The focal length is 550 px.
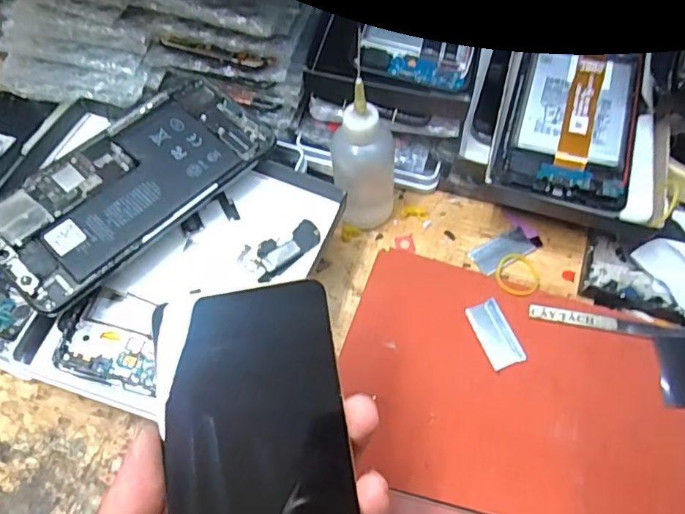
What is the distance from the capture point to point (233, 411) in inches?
8.39

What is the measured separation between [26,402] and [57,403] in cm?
1.7

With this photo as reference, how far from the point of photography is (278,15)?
0.31 m

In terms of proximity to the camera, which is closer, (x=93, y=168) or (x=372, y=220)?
(x=93, y=168)

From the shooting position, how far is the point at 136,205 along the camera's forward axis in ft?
0.96

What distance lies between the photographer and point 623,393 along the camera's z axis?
0.29 m

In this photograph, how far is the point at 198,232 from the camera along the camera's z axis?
1.021ft

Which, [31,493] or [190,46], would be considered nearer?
[31,493]

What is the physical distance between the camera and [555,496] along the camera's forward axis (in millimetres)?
271

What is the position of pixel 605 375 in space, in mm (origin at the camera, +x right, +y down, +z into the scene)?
(143, 64, 299)

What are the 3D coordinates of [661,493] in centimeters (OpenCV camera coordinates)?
(15.6, 11.5, 27.0)

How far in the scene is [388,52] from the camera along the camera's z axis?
336mm

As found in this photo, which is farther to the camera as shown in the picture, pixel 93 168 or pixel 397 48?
pixel 397 48

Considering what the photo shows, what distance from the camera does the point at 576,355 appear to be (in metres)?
0.30

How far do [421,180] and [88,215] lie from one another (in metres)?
0.20

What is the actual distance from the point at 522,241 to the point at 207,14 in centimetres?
22.7

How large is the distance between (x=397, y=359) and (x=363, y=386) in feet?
0.08

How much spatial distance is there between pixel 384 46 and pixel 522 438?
238 millimetres

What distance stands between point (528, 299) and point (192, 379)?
0.659 feet

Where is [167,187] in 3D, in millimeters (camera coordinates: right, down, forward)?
(-95, -38, 300)

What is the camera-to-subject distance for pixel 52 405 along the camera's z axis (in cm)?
30.4
